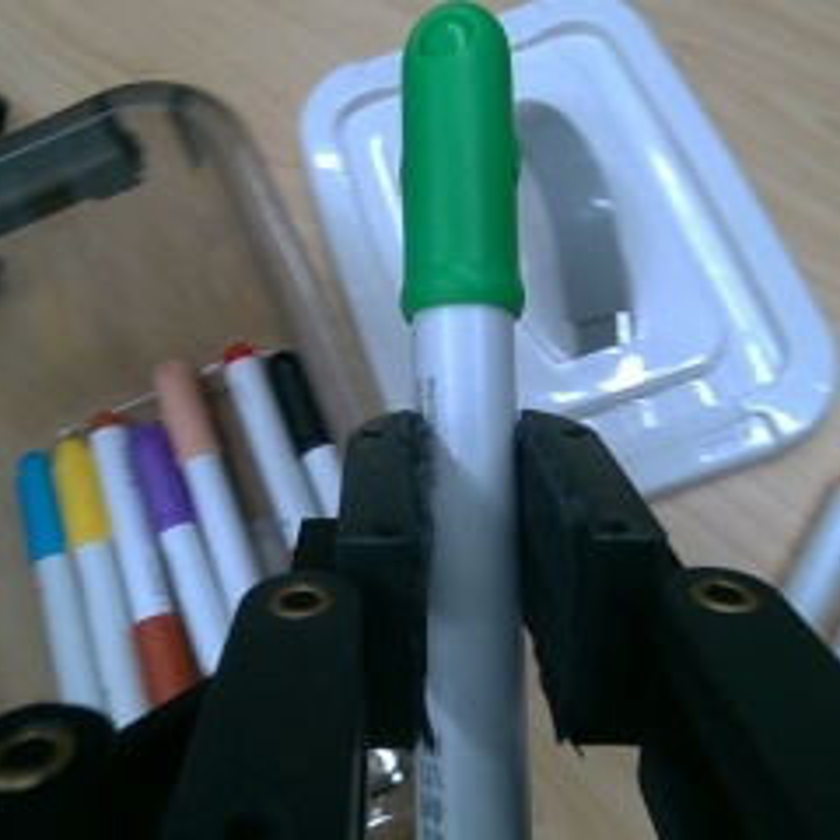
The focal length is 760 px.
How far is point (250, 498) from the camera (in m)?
0.302
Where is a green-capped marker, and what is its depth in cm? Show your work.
Position in the image: (460, 159)
Edge pixels: (404, 162), (516, 162)
Size in the image = 516 - 404 = 112 px
Physical size ≈ 1.8 cm
Distance from the camera = focal length · physical size / size in the image = 760 · 1.8 / 112 = 12.2 cm
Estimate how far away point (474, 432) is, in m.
0.104
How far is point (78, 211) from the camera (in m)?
0.242
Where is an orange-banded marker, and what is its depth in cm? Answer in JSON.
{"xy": [162, 638], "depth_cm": 26.7}
